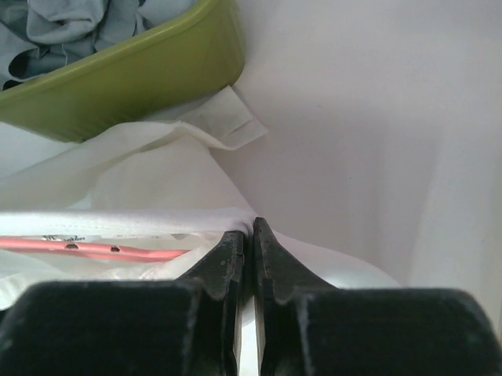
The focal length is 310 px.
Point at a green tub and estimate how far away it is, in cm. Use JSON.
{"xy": [187, 58], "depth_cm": 35.0}
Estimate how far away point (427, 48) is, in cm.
40.9
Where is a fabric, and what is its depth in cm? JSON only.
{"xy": [45, 34], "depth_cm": 33.1}
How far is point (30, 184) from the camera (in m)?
0.412
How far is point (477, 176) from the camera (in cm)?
36.2
